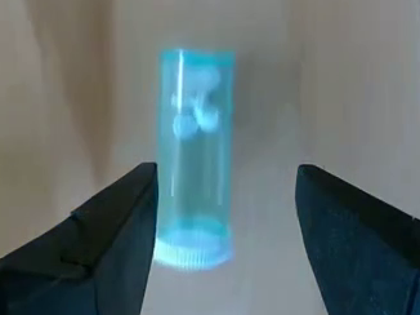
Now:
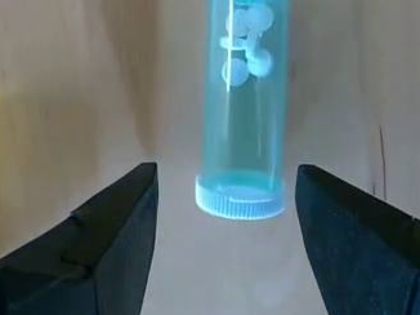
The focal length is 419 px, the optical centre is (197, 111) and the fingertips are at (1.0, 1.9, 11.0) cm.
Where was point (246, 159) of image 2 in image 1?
[198, 206]
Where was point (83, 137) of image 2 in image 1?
[40, 189]
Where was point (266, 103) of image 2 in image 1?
[214, 155]
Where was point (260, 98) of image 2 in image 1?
[209, 150]
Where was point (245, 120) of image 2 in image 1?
[195, 170]
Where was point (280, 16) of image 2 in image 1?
[226, 76]
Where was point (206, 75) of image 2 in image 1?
[158, 130]
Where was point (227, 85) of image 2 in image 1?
[177, 139]
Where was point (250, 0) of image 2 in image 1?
[200, 63]
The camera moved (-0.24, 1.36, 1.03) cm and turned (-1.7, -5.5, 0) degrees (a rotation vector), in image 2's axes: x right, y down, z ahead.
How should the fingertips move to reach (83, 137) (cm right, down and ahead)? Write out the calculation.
In image 1: (40, 189)
Lens distortion: small
Without the rotation = (40, 189) rotated by (1.7, 5.5, 0) degrees = (85, 174)
Shift in y = 174 − 137 = 37 px
Pixels from centre = 174 − 111 = 63 px
Depth = (focal length × move down − pixels from centre × move ahead) / shift = (419 × 1.36 − 63 × 1.03) / 37 = (569.84 − 64.89) / 37 = 504.95 / 37 = 13.6 cm
Right of the camera = (x − centre x) × depth / focal length = (83 − 197) × 13.6 / 419 = -3.7 cm
Down from the camera = (y − centre y) × depth / focal length = (137 − 111) × 13.6 / 419 = 0.8 cm
Offset = (right, down, depth) − fingertips = (-3.7, 0.8, 13.6) − (1.0, 1.9, 11.0) = (-4.7, -1.1, 2.6) cm
Between the fingers? no
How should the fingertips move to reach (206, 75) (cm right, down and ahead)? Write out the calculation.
In image 1: (158, 130)
Lens distortion: small
Without the rotation = (158, 130) rotated by (1.7, 5.5, 0) degrees = (198, 117)
Shift in y = 117 − 75 = 42 px
Pixels from centre = 117 − 111 = 6 px
Depth = (focal length × move down − pixels from centre × move ahead) / shift = (419 × 1.36 − 6 × 1.03) / 42 = (569.84 − 6.18) / 42 = 563.66 / 42 = 13.4 cm
Right of the camera = (x − centre x) × depth / focal length = (206 − 197) × 13.4 / 419 = 0.3 cm
Down from the camera = (y − centre y) × depth / focal length = (75 − 111) × 13.4 / 419 = -1.2 cm
Offset = (right, down, depth) − fingertips = (0.3, -1.2, 13.4) − (1.0, 1.9, 11.0) = (-0.7, -3.1, 2.4) cm
Between the fingers? no
